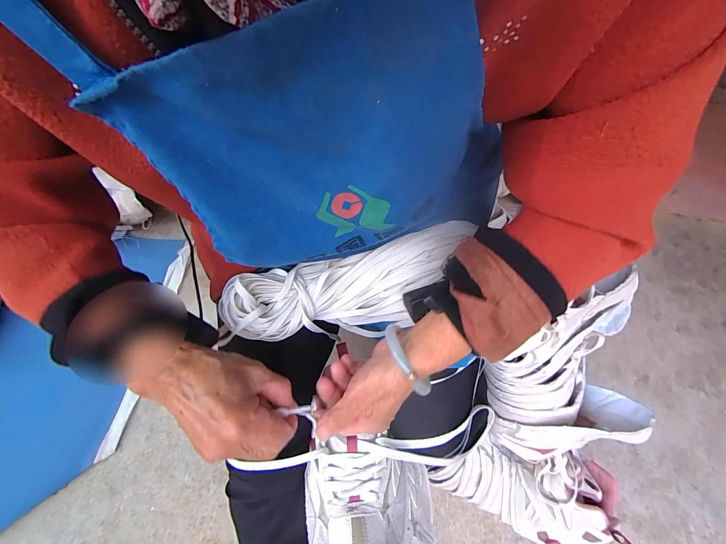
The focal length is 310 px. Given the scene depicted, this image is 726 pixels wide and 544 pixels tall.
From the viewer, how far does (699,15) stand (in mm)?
147

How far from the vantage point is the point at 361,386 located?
0.26 m

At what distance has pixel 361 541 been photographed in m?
0.28

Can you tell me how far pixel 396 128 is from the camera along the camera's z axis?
191 mm

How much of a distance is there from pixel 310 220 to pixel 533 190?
0.589 ft

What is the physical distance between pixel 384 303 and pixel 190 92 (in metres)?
0.26

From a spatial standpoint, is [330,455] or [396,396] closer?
[396,396]

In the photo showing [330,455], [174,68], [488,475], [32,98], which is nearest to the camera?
[174,68]

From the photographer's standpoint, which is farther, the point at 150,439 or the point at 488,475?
the point at 150,439

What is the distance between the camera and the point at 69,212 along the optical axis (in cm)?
24.6

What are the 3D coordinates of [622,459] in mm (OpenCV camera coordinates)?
(569, 412, 674)

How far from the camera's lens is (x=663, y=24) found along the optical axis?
0.481 feet

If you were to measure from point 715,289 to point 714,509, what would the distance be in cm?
53.1

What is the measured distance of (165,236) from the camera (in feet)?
2.67

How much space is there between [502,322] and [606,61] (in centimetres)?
16.8

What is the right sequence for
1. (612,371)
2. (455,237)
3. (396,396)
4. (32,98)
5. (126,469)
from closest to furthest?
(32,98) < (396,396) < (455,237) < (126,469) < (612,371)

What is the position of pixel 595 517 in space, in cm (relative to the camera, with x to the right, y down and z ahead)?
(32.8, 34.6, 43.3)

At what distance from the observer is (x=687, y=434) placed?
27.63 inches

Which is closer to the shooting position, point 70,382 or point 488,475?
point 488,475

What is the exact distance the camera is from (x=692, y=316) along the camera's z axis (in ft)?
2.56

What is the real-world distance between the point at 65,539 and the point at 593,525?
91.0cm

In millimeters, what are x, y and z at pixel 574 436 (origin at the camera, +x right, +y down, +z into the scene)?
(302, 235, 438)

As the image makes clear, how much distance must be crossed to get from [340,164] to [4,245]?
0.26 metres
